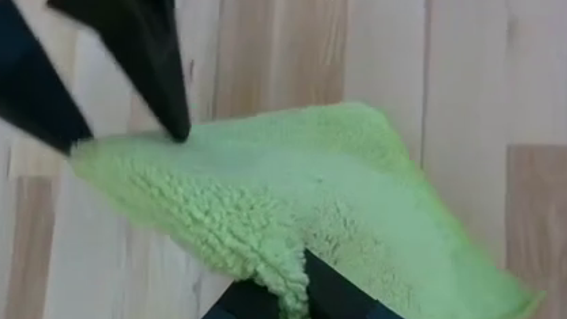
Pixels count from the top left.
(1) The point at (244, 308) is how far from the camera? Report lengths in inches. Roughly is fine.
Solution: 3
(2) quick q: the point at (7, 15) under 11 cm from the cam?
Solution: nope
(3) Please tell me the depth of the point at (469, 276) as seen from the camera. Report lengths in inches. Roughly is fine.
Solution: 9
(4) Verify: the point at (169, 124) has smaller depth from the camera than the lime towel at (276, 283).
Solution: nope
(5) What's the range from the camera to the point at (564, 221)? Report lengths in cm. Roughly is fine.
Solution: 24
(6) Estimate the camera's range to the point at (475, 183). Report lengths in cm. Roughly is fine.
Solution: 25
